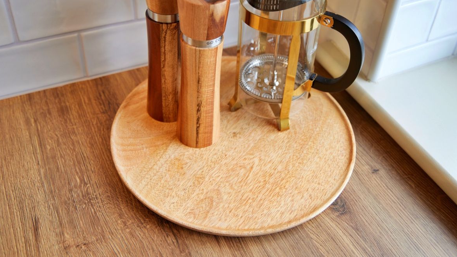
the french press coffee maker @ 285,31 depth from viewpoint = 892mm
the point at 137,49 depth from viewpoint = 1116mm
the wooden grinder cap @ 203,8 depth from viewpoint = 816mm
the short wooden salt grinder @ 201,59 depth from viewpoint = 870mm
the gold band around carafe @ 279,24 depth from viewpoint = 888mm
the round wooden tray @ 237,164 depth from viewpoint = 945mm
